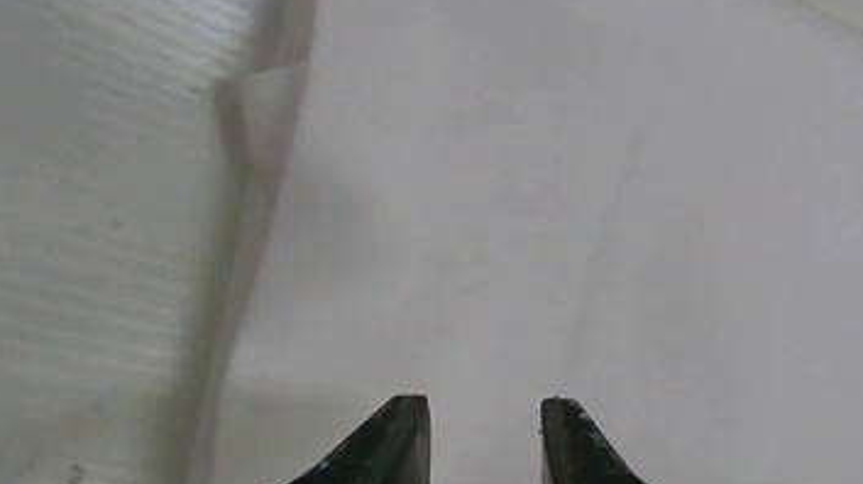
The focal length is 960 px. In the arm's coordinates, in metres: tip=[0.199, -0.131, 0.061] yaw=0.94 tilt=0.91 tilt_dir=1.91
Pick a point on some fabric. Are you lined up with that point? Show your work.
Fabric: pixel (595, 172)
Going straight down, the gripper lands at: (332, 362)
Offset right in the picture ≈ 0.066 m
Offset up in the picture ≈ 0.037 m
Picture right, in the arm's axes = (cos(yaw), sin(yaw)) = (cos(0.94), sin(0.94)) = (0.590, 0.808)
Picture up, in the arm's axes = (-sin(yaw), cos(yaw)) = (-0.808, 0.590)
Move = offset right * picture right + offset up * picture up = 0.066 * (0.590, 0.808) + 0.037 * (-0.808, 0.590) = (0.009, 0.075) m
Goal = tip + move = (0.199, -0.131) + (0.009, 0.075) = (0.208, -0.056) m
Length of the move = sqrt(0.009^2 + 0.075^2) = 0.076 m
Lined up (within 0.02 m)? 0.076 >= 0.02, so no
